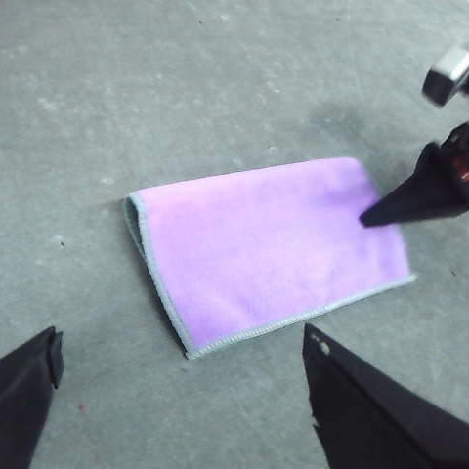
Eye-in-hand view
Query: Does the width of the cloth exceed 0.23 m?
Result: no
